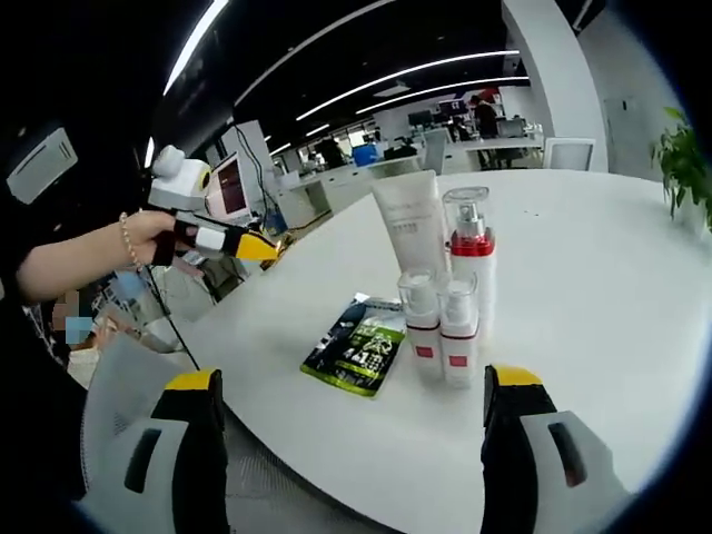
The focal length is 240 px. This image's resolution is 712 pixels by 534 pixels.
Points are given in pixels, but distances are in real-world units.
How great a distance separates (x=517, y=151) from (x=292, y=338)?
339.9 centimetres

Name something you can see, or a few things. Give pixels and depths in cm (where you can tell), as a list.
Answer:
- green sachet (358, 344): 29.3 cm
- counter (601, 289)
- red-collared pump (471, 239): 17.2 cm
- bottles (457, 312): 14.8 cm
- tall tube (412, 228): 20.4 cm

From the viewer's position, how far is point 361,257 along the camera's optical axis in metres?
0.52

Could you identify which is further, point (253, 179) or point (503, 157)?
point (253, 179)

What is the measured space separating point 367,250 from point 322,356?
306 mm

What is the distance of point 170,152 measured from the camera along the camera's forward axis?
18.9 cm

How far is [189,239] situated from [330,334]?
0.23 m

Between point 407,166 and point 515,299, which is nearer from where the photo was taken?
point 515,299

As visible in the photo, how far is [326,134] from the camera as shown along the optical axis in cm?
505.3

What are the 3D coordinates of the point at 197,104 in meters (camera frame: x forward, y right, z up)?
(0.481, -0.489, 0.517)

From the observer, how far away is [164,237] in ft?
0.72

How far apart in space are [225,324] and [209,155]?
4.95 metres

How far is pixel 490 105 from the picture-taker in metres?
2.85

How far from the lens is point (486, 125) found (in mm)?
3042

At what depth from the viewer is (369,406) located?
0.694 feet

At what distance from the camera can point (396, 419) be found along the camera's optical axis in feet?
0.62

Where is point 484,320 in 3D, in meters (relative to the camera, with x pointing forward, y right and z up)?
(0.200, 0.128, -0.052)

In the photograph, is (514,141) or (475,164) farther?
(475,164)
